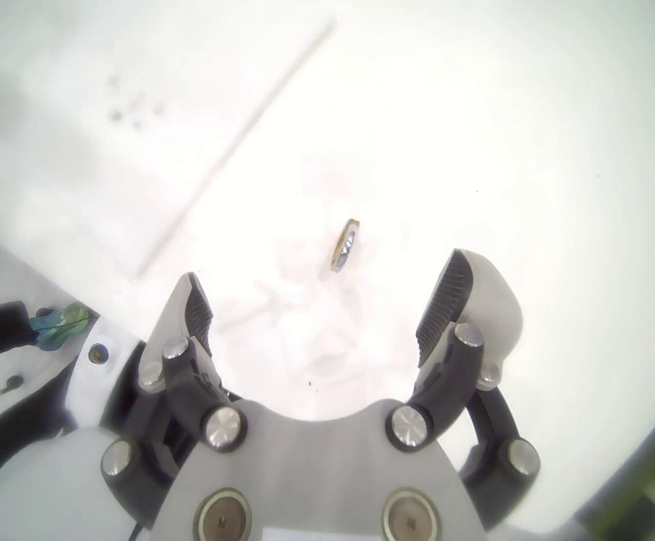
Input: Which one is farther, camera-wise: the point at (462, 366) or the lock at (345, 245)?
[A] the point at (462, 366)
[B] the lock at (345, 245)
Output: B
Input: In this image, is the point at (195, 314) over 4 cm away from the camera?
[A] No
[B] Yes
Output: B
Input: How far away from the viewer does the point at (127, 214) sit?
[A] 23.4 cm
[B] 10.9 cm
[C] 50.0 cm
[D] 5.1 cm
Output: A
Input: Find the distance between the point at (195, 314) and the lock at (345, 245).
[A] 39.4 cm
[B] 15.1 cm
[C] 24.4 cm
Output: B
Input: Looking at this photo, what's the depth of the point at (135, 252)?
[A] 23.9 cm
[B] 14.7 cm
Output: A
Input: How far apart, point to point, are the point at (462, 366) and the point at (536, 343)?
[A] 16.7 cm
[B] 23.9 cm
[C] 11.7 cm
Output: B
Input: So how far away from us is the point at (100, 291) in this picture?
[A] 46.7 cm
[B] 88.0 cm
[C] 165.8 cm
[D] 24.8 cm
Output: D
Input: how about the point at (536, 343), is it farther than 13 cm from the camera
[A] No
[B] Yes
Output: B
